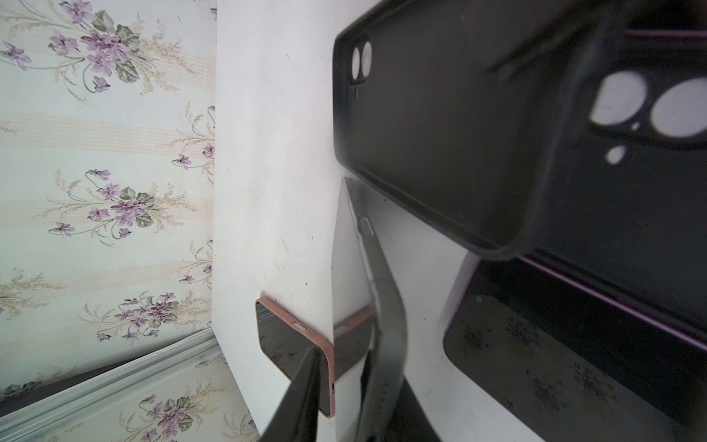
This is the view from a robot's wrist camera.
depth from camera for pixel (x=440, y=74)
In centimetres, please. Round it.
9cm
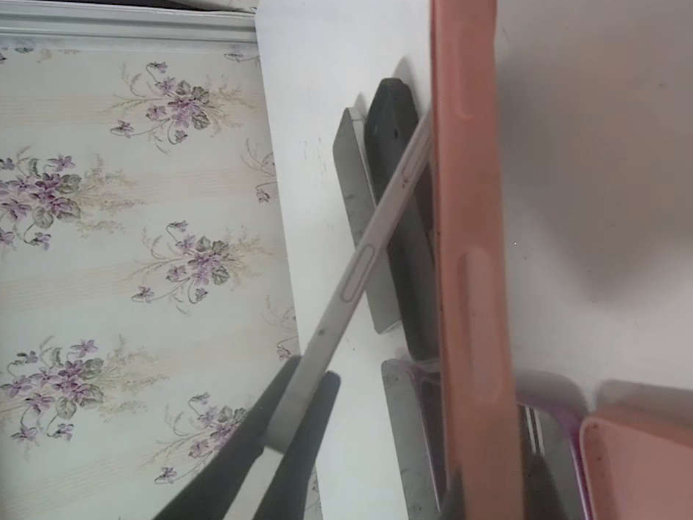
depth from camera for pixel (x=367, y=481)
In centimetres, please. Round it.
51cm
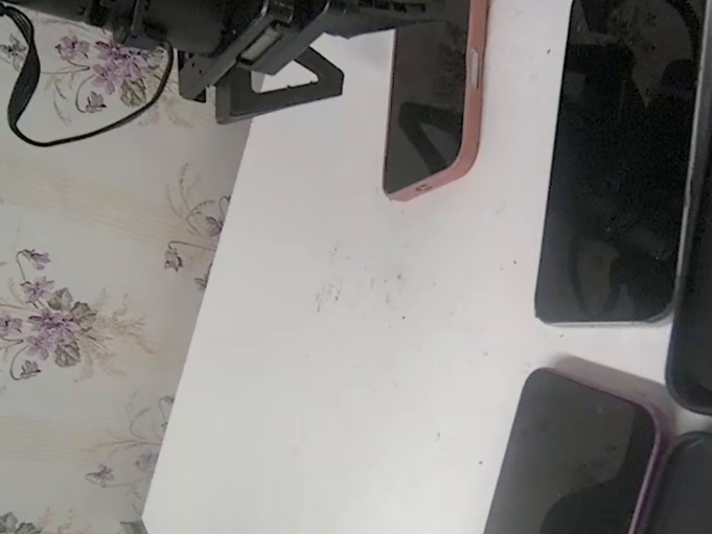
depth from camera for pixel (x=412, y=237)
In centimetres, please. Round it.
41cm
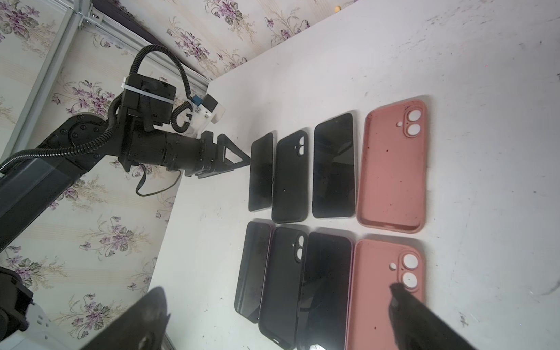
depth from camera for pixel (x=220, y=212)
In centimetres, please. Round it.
54cm
